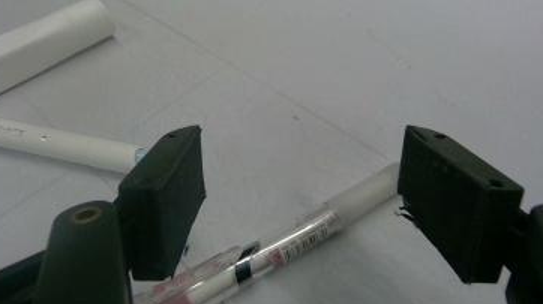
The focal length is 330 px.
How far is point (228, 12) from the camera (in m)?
0.229
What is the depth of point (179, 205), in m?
0.078
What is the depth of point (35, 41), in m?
0.171
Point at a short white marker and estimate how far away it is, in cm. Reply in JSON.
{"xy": [29, 44], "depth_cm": 16.9}
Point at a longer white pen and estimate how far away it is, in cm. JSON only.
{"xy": [45, 143], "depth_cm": 13.8}
